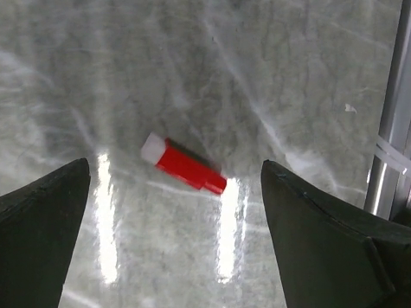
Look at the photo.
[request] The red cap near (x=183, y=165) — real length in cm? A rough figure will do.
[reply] Around 4 cm.
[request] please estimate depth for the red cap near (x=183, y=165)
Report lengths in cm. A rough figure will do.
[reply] Around 15 cm.
